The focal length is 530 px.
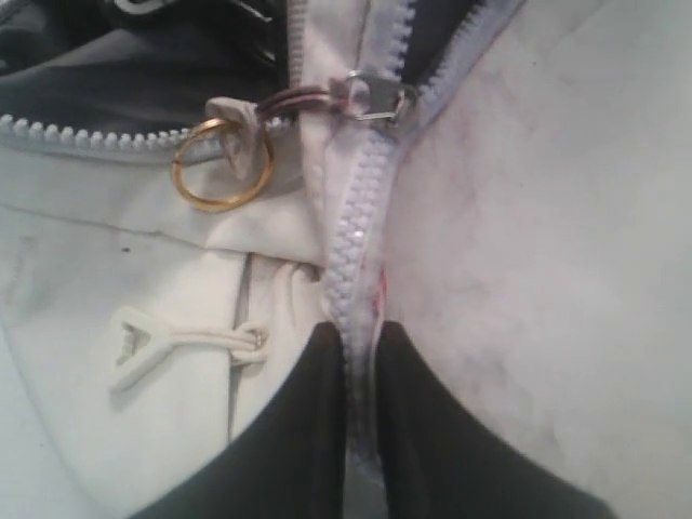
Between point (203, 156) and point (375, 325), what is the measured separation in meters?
0.09

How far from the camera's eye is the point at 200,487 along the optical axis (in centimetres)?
6.3

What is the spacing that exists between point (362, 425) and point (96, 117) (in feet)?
0.42

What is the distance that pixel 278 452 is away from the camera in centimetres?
7.1

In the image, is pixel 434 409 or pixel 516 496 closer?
pixel 516 496

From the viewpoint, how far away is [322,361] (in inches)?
3.83

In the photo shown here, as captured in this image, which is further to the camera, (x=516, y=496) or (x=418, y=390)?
(x=418, y=390)

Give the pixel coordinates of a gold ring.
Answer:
(217, 162)

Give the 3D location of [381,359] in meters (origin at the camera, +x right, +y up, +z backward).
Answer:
(0.007, -0.023, -0.099)

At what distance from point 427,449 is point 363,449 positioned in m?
0.04

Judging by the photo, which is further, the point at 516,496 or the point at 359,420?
the point at 359,420

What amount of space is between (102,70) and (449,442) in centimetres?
15.8

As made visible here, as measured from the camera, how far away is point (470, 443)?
7.2 cm

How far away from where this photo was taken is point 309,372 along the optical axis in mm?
94

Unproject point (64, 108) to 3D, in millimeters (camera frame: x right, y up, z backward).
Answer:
(-87, 39, -167)

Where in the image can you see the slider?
(373, 96)

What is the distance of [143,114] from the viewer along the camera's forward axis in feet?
0.57

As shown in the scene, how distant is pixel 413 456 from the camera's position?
7.0cm

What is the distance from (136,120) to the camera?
17.2 centimetres
